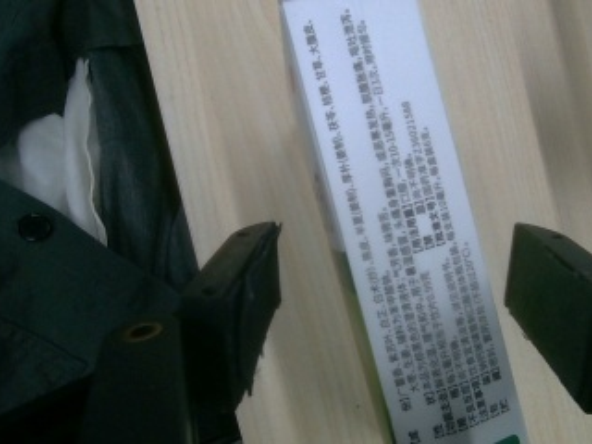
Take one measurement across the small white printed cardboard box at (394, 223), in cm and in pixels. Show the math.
Real size ≈ 2.6 cm
Edge pixels: (341, 237), (468, 204)
Size in the image = √((468 - 341)² + (237 - 204)²) = 131 px
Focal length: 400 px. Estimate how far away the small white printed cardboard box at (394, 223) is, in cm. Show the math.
Depth = focal length × real size / size in the image = 400 × 2.6 / 131 = 7.9 cm
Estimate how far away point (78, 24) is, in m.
0.240
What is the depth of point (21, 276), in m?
0.218
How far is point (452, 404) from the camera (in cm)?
8.0
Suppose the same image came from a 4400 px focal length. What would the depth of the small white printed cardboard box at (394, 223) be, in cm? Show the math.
Depth = focal length × real size / size in the image = 4400 × 2.6 / 131 = 87.3 cm
